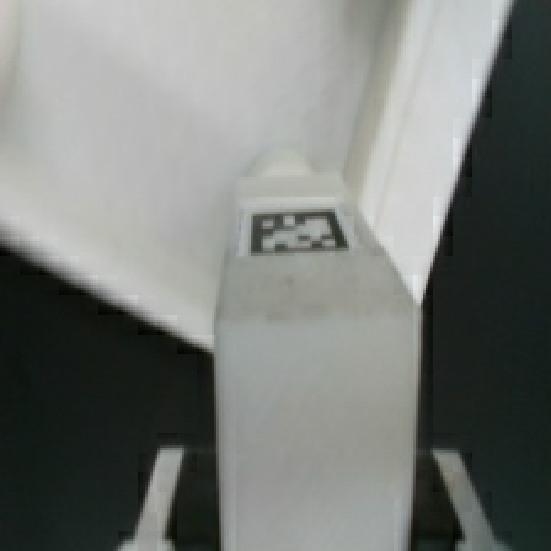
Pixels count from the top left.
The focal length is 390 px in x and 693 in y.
The distance from the camera to pixel [429, 325] comes out to 6.3 inches.
The estimated depth of pixel [148, 409] from the camera is 6.3 inches.
The camera sees pixel [249, 45] at a depth of 5.5 inches.
